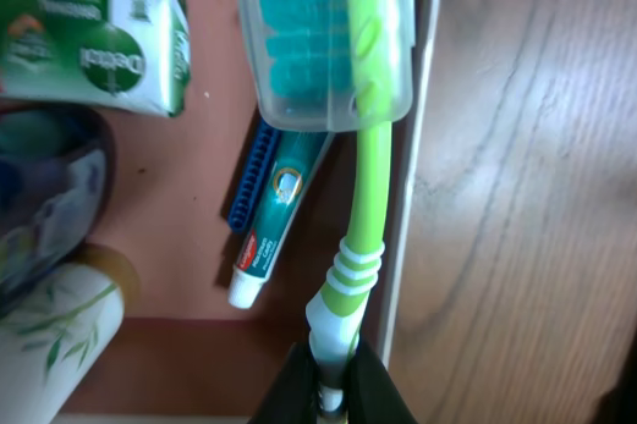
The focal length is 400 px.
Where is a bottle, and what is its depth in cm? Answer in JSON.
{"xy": [6, 376], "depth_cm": 13.5}
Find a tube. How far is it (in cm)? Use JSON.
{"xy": [302, 148], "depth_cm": 20.0}
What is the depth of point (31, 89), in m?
0.177
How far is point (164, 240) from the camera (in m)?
0.233
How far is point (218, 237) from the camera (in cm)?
23.4
